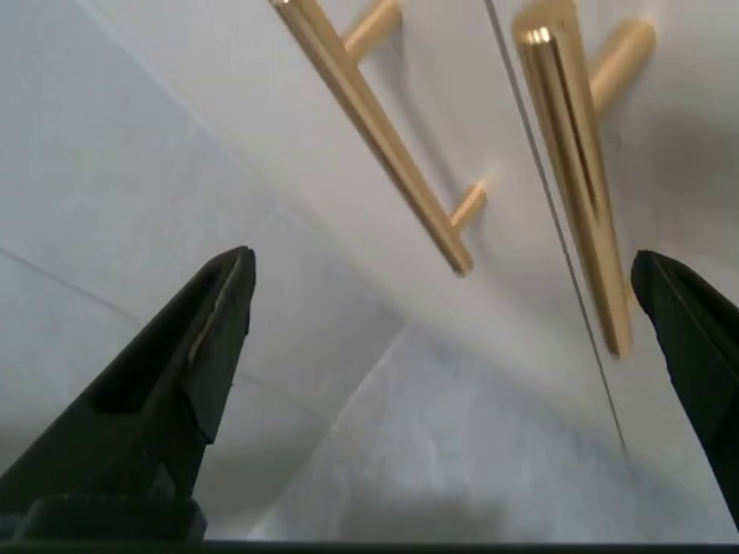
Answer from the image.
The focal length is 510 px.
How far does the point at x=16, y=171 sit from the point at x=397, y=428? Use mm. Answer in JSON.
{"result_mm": 620}
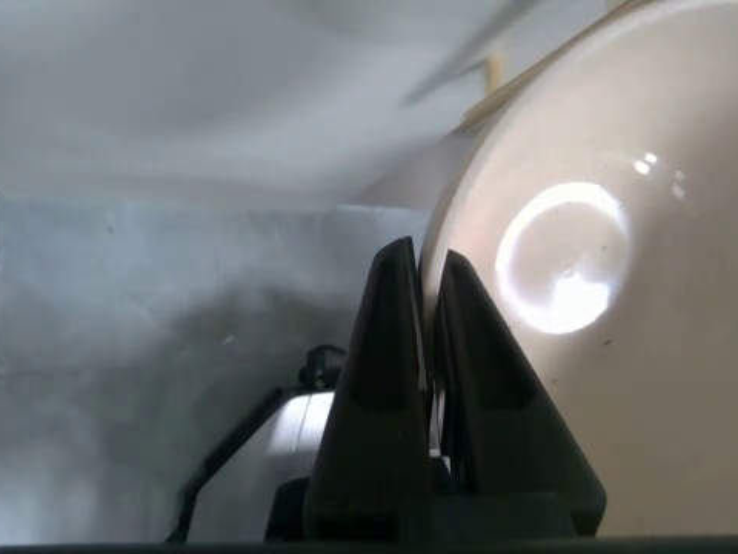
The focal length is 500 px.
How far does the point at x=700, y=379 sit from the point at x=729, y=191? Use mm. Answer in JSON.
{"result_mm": 60}
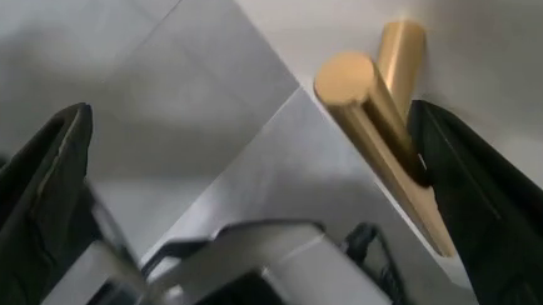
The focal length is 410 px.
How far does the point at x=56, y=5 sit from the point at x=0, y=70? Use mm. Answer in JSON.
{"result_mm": 123}
